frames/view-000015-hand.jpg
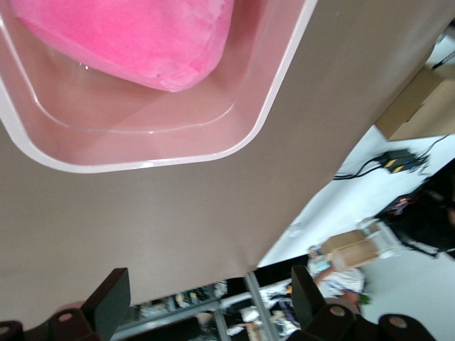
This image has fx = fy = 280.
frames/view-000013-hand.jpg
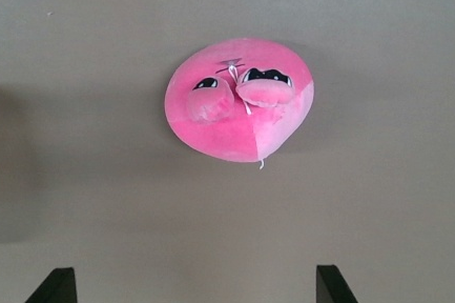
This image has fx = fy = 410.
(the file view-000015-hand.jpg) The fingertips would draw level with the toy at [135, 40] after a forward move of 12.9 cm.
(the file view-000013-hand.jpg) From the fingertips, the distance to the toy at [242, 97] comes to 26.5 cm.
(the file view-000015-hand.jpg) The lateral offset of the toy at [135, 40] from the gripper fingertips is 8.0 cm left.
